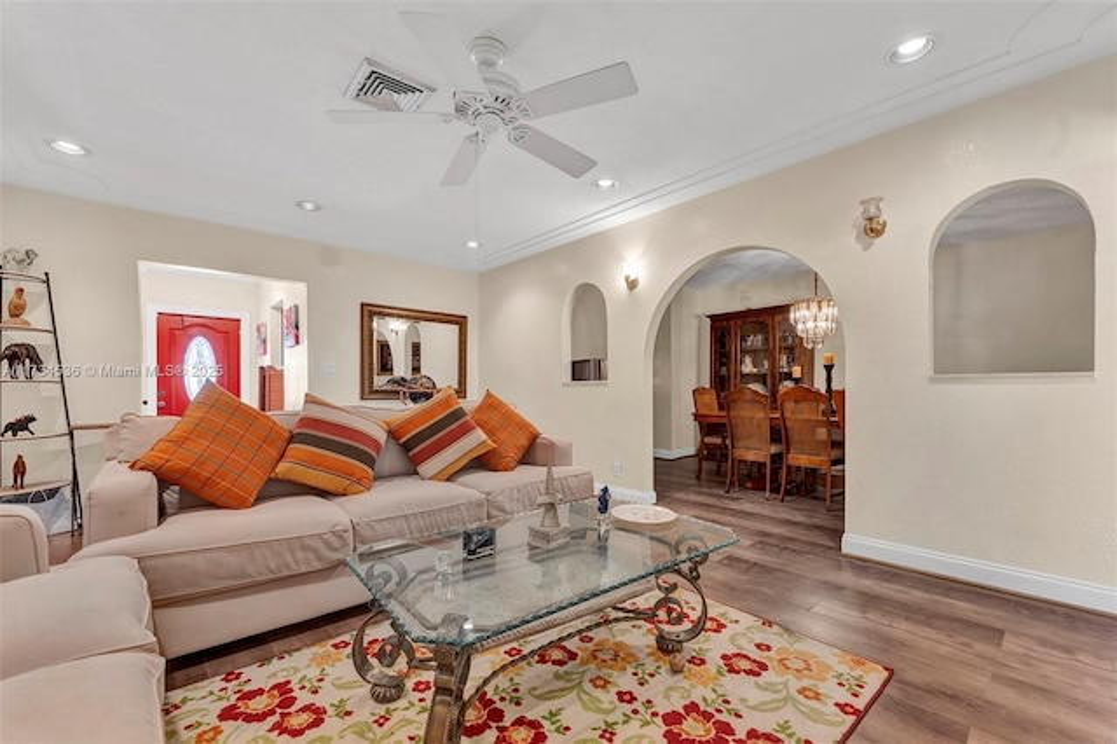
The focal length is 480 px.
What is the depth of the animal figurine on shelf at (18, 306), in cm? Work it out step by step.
Edges: (22, 286), (15, 326)
Real span ~ 27.5 cm
Span in the image = sqrt((22 - 15)**2 + (326 - 286)**2) = 41 px
Depth = focal length * real span / span in the image = 480 * 27.5 / 41 = 322.0 cm
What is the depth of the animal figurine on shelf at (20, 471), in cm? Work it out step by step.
Edges: (19, 453), (19, 489)
Real span ~ 24.9 cm
Span in the image = 489 - 453 = 36 px
Depth = focal length * real span / span in the image = 480 * 24.9 / 36 = 332.0 cm
